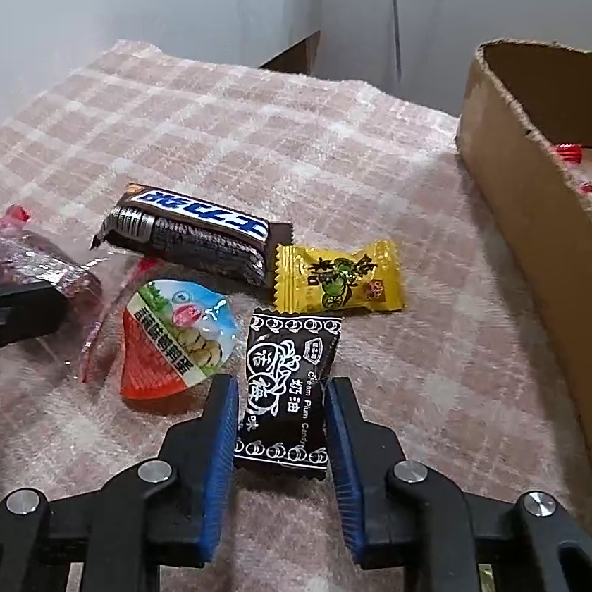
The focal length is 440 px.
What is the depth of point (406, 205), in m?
0.190
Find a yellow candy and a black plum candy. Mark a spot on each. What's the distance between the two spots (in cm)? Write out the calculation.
Yellow candy: pixel (337, 278), depth ≈ 15.7 cm
Black plum candy: pixel (285, 398), depth ≈ 11.8 cm
Gap in the image plane ≈ 3.9 cm
Depth gap = 15.7 - 11.8 = 3.9 cm
Straight-line distance = √(gap in the image plane² + depth gap²) = √(3.9² + 3.9²) = 5.5 cm
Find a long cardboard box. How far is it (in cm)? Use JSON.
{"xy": [556, 229], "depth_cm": 12.0}
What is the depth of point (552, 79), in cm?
17.7
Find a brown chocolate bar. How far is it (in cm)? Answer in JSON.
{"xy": [196, 236], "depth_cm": 15.4}
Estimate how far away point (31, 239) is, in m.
0.147
